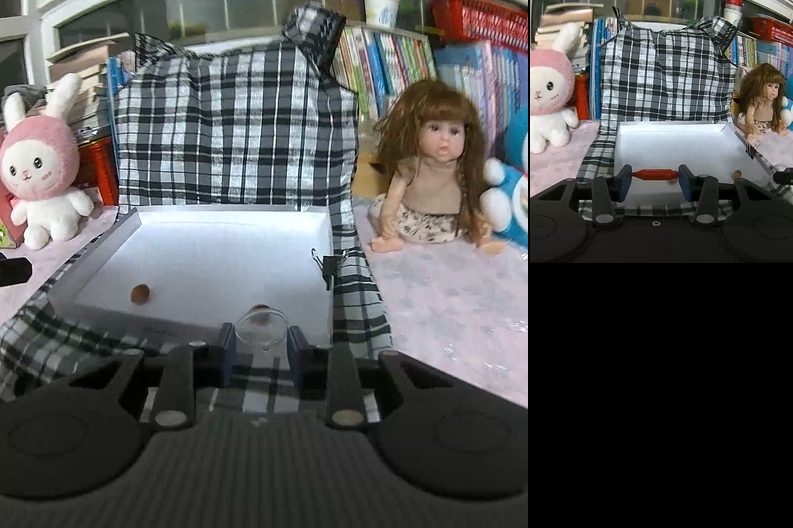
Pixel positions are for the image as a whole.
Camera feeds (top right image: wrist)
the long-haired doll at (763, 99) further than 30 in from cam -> nope
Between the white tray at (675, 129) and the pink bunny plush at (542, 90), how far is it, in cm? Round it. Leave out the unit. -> 34
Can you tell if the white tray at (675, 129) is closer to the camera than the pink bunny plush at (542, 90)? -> nope
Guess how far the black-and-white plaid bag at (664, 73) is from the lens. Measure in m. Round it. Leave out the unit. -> 0.45
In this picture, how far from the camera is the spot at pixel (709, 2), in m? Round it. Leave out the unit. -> 0.62
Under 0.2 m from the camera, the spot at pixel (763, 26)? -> nope
